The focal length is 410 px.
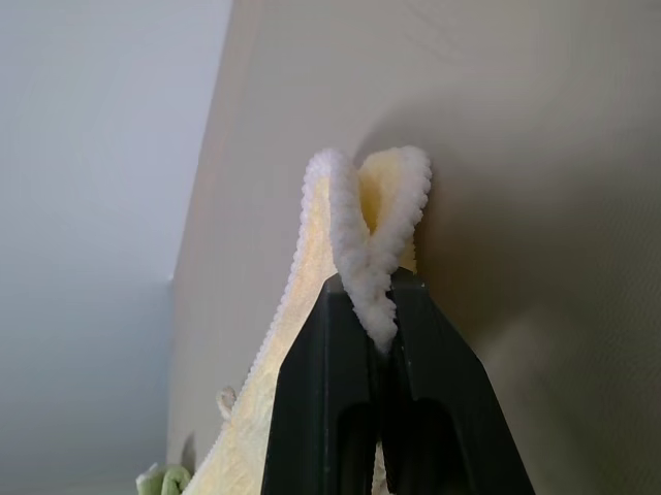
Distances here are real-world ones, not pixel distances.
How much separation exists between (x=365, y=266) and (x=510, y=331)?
3.9cm

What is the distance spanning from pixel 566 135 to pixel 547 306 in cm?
3.5

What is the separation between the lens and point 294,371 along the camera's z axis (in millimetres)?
63

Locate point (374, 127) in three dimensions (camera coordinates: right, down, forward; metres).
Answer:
(0.018, -0.043, 0.148)

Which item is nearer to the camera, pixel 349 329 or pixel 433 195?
pixel 349 329

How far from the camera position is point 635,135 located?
72mm

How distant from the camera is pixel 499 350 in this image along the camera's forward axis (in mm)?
92

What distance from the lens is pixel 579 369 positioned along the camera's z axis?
0.255 feet

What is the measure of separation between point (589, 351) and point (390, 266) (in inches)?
1.60

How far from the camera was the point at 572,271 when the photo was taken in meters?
0.080

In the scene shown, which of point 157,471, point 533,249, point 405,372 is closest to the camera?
point 405,372

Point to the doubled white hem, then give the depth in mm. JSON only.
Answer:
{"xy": [363, 222], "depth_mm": 90}

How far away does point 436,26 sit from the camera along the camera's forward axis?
120 millimetres

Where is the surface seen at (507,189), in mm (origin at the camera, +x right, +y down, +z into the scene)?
(41, -13, 92)

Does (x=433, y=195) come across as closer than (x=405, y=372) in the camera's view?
No

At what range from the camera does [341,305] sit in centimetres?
6.9

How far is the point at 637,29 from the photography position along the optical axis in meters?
0.074
